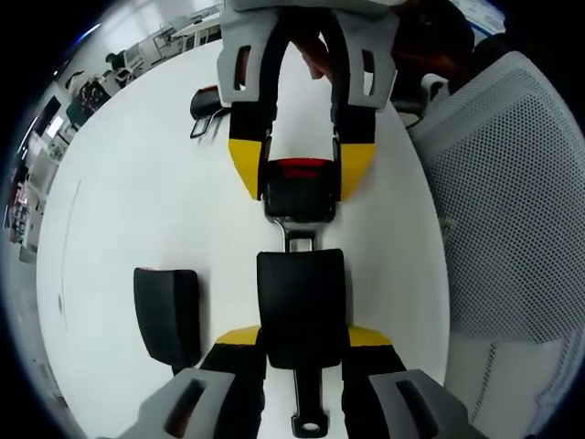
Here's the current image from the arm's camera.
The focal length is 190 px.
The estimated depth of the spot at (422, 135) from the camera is 17 cm.
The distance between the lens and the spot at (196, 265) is 14 cm.
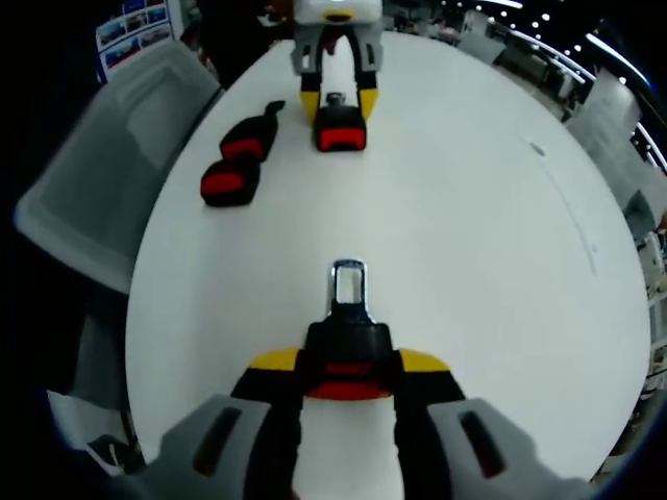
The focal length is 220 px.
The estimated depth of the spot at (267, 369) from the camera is 8 cm.
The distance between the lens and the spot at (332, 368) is 10 cm.
